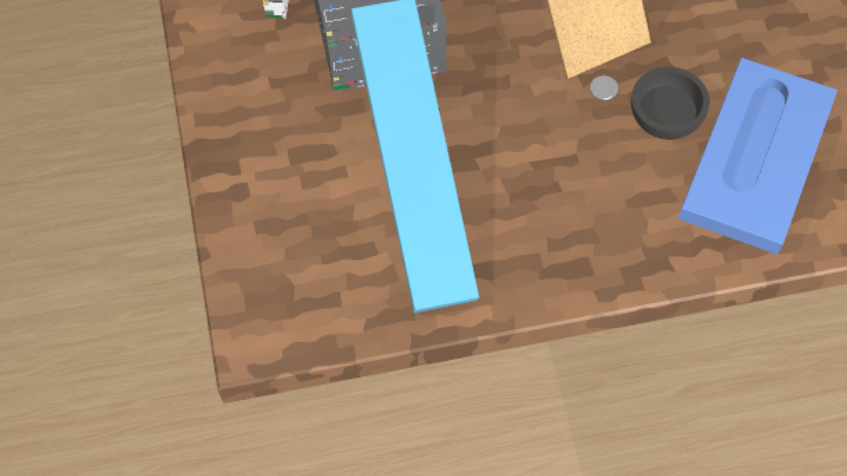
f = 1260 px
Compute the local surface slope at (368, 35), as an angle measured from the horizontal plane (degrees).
17
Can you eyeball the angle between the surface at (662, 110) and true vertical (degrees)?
90
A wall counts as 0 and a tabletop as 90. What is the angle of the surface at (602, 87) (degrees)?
90
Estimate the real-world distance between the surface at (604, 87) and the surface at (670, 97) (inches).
2
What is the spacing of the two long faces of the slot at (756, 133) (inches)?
1
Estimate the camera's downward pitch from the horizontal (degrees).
62
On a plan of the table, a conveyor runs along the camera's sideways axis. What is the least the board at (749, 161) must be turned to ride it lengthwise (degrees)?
67
